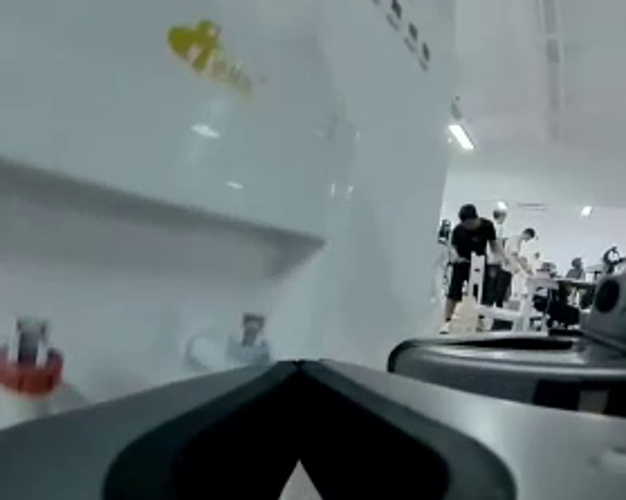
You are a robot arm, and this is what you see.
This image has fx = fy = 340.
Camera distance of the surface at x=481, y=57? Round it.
I'd estimate 352cm.
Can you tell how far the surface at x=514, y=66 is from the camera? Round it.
Roughly 347cm from the viewpoint.
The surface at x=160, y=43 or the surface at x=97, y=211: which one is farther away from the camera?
Farther: the surface at x=97, y=211
